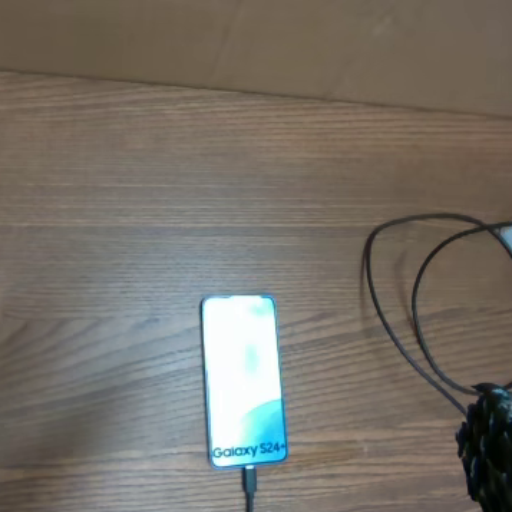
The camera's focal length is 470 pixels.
Can you estimate how long the phone is? Round it. 16 centimetres
Say the depth of the phone. Round it. 44 centimetres
How wide is the phone from the gripper's point of view? Round it. 8 centimetres
